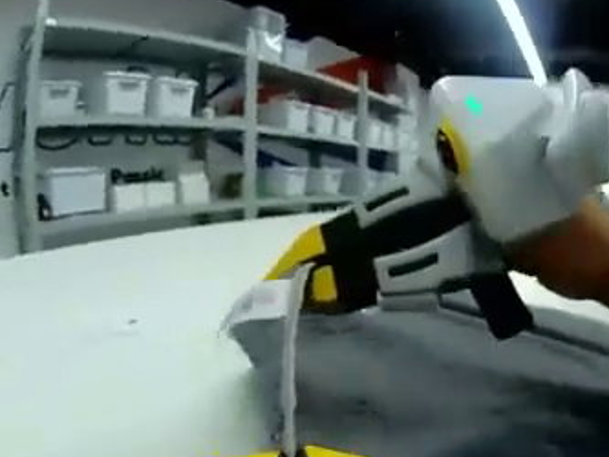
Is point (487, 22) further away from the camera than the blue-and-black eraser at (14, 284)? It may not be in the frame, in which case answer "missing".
missing

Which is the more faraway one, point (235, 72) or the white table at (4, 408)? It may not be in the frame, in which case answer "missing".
point (235, 72)

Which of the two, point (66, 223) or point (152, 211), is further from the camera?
point (152, 211)

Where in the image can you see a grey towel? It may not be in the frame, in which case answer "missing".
(478, 417)

